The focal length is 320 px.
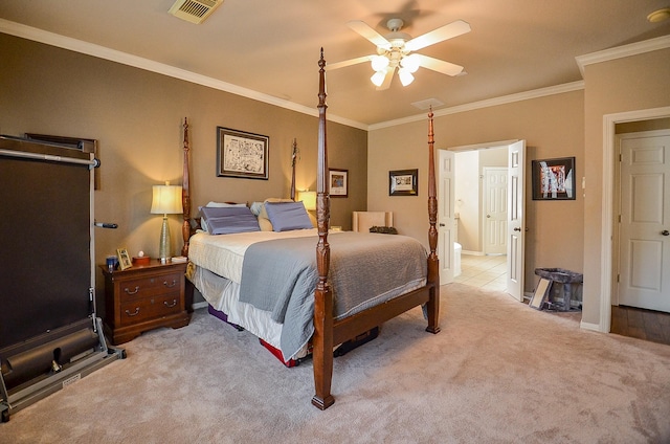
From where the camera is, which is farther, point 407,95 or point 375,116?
point 375,116

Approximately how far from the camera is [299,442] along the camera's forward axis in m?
1.67

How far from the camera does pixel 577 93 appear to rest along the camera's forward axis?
3930mm

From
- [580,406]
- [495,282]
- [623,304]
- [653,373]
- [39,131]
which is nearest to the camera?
[580,406]

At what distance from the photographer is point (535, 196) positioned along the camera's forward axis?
4.30m

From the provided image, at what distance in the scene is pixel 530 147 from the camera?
170 inches

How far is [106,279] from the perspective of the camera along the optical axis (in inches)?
115

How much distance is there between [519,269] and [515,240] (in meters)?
0.39

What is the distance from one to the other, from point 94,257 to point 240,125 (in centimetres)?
226

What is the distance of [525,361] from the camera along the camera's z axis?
2.52 meters

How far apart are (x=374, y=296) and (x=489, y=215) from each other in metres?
6.44

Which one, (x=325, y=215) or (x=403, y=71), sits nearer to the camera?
(x=325, y=215)

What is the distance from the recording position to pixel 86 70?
3.03 m

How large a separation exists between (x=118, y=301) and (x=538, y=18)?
166 inches

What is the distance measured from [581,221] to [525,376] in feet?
8.58

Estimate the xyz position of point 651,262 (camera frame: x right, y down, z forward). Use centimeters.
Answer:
(371, 47, 376)

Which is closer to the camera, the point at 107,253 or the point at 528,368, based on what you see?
the point at 528,368

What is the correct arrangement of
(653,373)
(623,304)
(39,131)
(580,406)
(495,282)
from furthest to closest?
1. (495,282)
2. (623,304)
3. (39,131)
4. (653,373)
5. (580,406)

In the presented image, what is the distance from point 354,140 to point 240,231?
3.15 metres

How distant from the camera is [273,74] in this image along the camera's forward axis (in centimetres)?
371

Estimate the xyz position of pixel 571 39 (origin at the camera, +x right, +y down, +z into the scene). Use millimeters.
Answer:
(2107, -1630, 2859)

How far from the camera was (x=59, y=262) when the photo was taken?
2.38 metres

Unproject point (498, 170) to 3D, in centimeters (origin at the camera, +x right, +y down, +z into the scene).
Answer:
(398, -126, 778)
